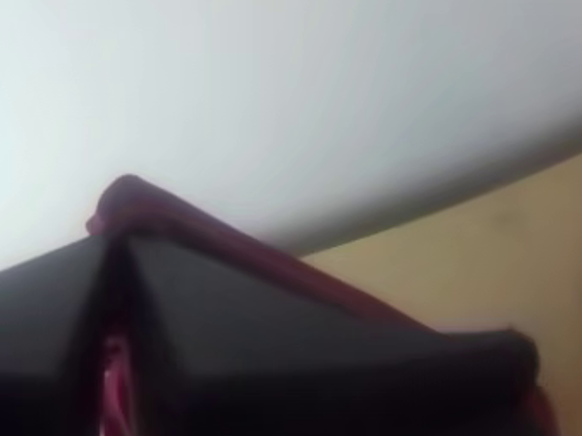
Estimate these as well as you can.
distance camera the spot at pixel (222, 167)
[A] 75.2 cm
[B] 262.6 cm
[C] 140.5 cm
A
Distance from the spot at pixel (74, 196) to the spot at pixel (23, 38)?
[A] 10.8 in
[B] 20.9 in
A
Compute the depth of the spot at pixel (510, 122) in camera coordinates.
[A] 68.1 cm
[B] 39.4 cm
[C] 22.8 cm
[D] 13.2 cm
A
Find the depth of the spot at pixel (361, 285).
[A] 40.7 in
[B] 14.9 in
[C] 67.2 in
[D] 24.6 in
D
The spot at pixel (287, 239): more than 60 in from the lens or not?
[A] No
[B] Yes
A
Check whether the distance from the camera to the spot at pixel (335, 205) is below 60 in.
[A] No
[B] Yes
B
